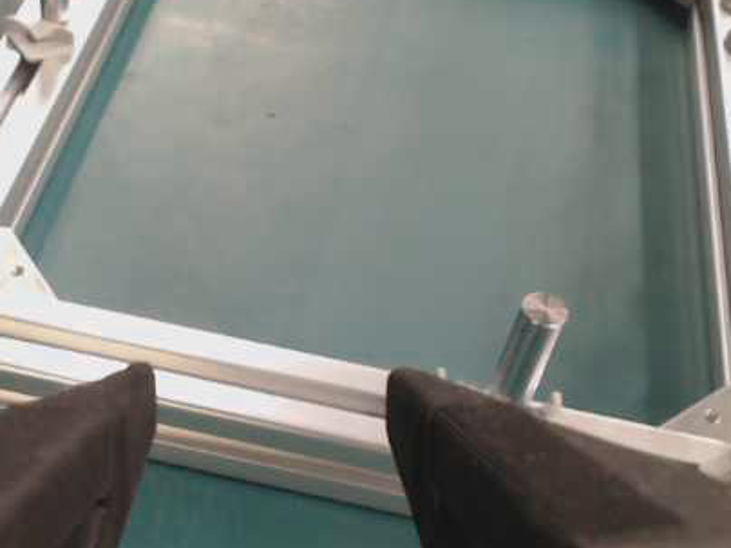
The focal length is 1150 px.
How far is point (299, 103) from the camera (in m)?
0.470
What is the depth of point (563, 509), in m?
0.088
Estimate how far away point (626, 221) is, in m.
0.440
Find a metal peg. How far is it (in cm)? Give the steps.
Location: (532, 337)
Edge pixels: (508, 337), (550, 355)
Size in pixels = sqrt((550 - 508)^2 + (355 - 337)^2) = 46 px
Real size: about 1.2 cm
Depth = focal length * real size / size in pixels = 1150 * 1.2 / 46 = 30.0 cm
